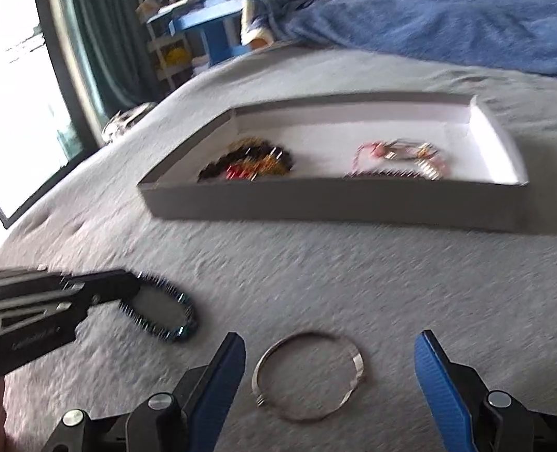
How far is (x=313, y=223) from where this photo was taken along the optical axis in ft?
0.706

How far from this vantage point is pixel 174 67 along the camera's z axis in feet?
6.540

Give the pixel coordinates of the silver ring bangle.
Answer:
(308, 375)

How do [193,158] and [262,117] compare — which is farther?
[262,117]

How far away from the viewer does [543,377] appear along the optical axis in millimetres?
93

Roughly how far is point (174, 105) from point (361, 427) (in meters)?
0.651

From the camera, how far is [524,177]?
150 millimetres

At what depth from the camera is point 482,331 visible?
0.402 feet

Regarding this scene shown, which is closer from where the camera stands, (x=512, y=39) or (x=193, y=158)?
(x=193, y=158)

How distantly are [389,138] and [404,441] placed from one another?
0.883 ft

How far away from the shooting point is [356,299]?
0.520ft

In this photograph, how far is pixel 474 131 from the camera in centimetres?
27.5

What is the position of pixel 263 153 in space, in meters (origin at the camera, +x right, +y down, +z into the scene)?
(-0.016, -0.072, 0.313)

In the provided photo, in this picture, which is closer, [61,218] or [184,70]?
[61,218]

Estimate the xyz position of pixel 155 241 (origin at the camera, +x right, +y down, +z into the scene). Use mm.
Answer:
(-102, 10, 249)

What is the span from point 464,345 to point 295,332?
8.2 cm

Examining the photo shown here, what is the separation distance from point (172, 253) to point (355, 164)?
16.5cm

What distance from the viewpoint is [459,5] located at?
0.634 metres
